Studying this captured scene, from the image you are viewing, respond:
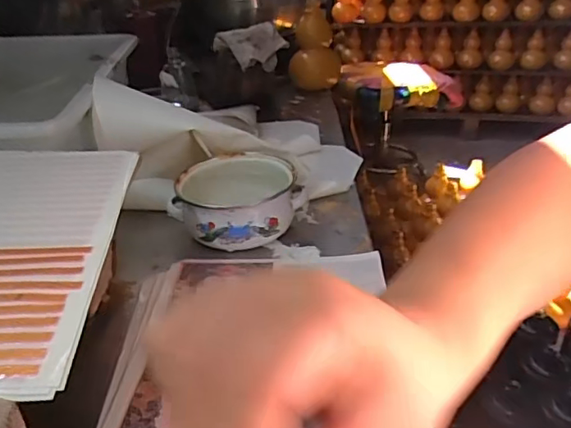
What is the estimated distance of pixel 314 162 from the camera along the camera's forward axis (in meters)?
0.784

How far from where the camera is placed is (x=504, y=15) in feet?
6.698

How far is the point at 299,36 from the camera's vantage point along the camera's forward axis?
105.1 cm

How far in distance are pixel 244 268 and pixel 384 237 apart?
2.753 ft

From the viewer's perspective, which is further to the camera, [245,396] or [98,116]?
[98,116]

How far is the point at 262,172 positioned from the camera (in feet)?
2.165

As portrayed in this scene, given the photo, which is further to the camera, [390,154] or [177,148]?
[390,154]

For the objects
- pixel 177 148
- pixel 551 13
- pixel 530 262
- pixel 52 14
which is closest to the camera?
pixel 530 262

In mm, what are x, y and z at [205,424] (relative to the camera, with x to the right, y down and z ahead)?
(-21, 55, 144)

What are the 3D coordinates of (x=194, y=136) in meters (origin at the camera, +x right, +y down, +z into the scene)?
(-0.111, -0.094, 0.653)

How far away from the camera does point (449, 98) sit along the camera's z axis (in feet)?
5.943

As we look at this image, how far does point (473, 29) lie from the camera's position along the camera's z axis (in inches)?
84.26

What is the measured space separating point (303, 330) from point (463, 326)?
110mm

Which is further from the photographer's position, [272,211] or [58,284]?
[272,211]

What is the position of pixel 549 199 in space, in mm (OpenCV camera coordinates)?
(147, -8, 326)

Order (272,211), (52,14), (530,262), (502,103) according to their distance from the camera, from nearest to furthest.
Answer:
(530,262)
(272,211)
(52,14)
(502,103)

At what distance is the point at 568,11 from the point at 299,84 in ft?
4.646

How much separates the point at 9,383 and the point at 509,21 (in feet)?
7.272

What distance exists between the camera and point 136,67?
1.222m

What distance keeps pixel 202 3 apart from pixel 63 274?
891 mm

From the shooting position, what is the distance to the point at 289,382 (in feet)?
0.519

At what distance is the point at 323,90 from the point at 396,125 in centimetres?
143.6

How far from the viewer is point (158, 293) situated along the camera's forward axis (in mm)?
541
